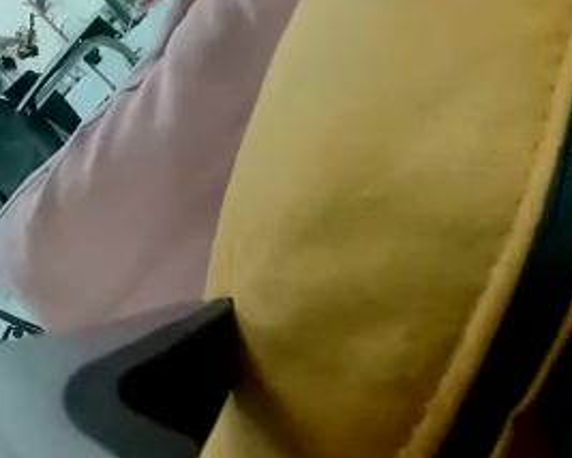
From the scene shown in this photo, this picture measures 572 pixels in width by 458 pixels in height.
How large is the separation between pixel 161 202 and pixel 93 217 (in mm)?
49

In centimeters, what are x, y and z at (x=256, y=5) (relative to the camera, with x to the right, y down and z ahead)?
(-2.6, -13.5, 17.4)

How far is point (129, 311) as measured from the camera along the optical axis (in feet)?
0.749

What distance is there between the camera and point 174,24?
8.00 inches

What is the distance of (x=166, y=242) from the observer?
0.688 ft

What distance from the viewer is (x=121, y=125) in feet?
0.661

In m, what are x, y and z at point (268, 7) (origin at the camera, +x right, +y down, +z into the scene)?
(-0.018, -0.133, 0.173)

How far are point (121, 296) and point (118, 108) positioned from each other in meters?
0.123

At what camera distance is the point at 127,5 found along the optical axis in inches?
118.63

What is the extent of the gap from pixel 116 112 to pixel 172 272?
4.30 inches

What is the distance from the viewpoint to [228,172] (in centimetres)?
19.7

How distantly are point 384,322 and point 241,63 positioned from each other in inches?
6.70

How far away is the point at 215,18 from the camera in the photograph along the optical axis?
18.3 centimetres

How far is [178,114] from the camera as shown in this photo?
0.631ft

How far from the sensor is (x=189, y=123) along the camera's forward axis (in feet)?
0.631

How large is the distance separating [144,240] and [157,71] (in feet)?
0.352

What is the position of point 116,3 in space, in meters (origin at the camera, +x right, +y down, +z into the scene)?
(-2.011, -2.273, 2.984)

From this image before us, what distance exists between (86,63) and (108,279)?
289.7 cm
